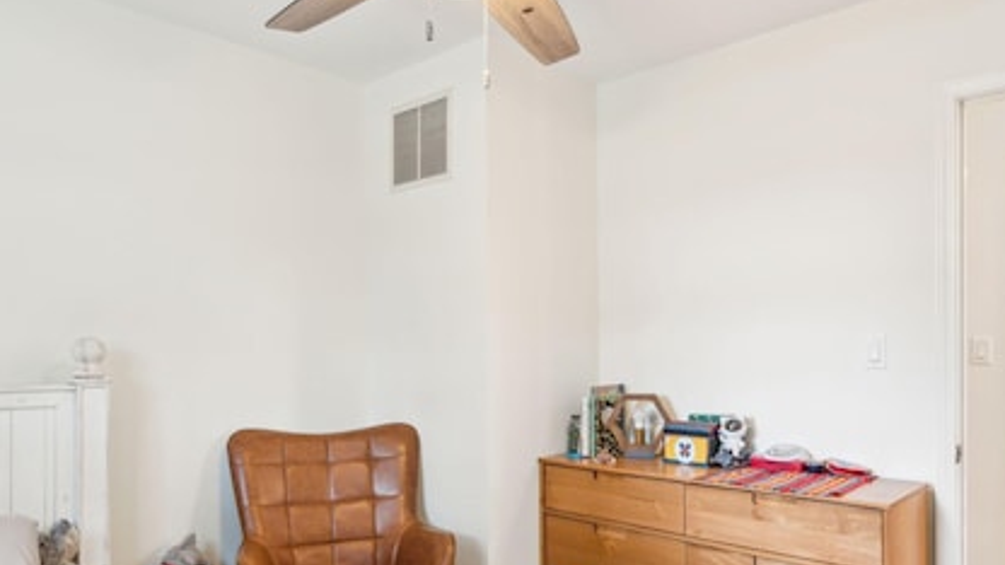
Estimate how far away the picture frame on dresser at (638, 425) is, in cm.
305.3
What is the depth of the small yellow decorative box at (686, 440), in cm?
279.3
